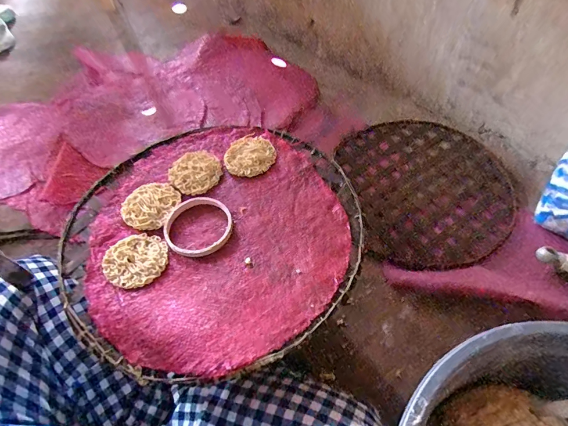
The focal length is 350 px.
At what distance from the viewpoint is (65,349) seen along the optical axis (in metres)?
0.44

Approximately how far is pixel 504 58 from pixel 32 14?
1.57m

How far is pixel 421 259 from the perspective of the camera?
0.64 m

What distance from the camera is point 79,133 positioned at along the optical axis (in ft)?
2.75

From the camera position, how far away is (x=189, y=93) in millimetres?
892

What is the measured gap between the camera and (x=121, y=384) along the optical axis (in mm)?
450

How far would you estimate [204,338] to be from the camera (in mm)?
380

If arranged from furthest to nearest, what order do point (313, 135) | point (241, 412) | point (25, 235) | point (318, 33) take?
point (318, 33) → point (313, 135) → point (25, 235) → point (241, 412)

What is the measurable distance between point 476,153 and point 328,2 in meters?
0.59

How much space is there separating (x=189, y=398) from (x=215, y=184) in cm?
28.3

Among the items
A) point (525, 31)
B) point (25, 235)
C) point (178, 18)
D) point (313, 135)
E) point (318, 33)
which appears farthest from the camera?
point (178, 18)

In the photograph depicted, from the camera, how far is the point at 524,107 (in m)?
0.72

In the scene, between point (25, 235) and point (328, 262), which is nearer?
point (328, 262)

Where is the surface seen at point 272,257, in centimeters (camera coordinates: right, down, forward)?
(-1.5, 5.6, 44.4)

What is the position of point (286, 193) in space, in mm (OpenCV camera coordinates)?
(4, -28, 502)

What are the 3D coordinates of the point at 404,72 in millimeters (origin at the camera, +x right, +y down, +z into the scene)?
(295, -345, 865)

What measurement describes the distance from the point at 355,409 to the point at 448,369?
0.358 feet

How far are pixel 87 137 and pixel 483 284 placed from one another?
879 mm

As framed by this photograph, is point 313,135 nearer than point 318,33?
Yes

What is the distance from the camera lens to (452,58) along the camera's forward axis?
2.482 ft

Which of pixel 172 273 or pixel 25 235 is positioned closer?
pixel 172 273

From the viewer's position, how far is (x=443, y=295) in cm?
60.3

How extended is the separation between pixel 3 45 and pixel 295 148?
112.2cm
